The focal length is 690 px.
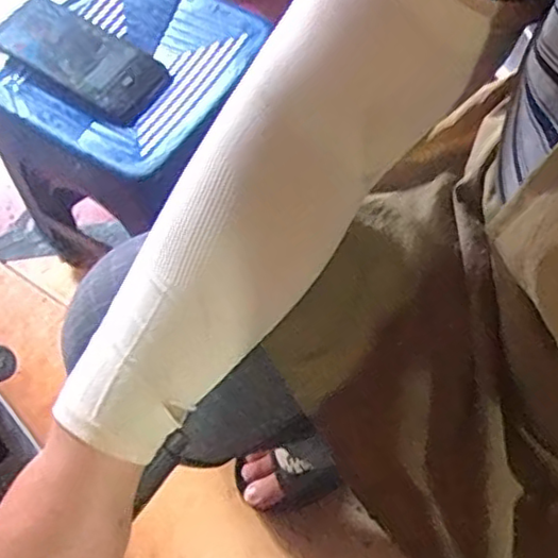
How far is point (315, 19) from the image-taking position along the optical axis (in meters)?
0.323

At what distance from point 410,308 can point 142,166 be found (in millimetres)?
303

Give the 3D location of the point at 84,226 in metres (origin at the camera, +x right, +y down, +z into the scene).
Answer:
(-0.270, -0.073, 0.969)

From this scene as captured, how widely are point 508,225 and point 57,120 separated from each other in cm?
50.1

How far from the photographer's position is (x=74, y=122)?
650 mm

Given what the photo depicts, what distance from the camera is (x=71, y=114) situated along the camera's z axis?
25.77 inches

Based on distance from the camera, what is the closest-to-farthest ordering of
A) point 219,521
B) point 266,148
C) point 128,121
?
point 266,148
point 128,121
point 219,521

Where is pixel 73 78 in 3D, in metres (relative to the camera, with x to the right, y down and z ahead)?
(-0.194, -0.191, 0.661)

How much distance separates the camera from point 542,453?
1.302 feet

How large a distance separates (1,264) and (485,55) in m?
0.822

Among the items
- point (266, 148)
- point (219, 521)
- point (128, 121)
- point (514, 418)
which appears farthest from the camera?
point (219, 521)

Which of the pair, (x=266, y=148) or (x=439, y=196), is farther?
(x=439, y=196)

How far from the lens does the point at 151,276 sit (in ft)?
1.180

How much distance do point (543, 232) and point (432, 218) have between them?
177 mm

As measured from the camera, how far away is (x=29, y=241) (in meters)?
0.972

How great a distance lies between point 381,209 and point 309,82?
13.0 centimetres

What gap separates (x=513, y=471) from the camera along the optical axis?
1.351 ft

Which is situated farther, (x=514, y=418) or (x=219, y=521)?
(x=219, y=521)

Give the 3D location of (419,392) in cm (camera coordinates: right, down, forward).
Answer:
(8.9, 7.2, 43.1)

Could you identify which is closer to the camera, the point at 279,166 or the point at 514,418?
the point at 279,166

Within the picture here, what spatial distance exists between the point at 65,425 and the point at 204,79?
0.406 metres

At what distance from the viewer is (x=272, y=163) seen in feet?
1.118

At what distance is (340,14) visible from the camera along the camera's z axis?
0.311m
